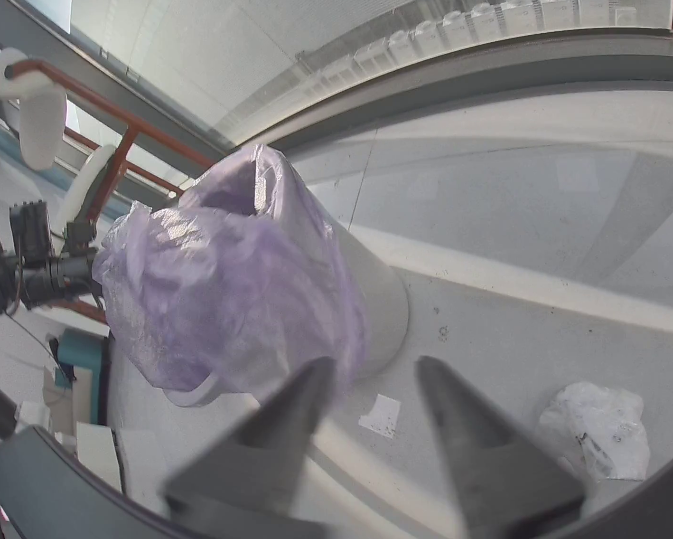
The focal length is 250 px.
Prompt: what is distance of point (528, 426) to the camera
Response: Approximately 19.3 centimetres.

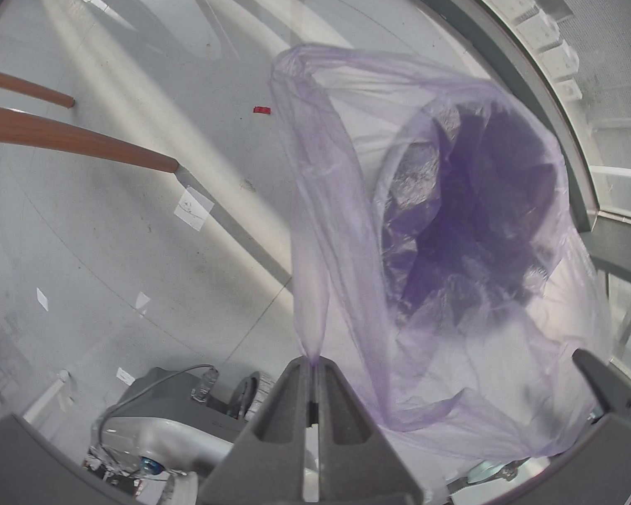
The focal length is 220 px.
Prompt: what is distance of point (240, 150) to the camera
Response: Approximately 32.9 centimetres.

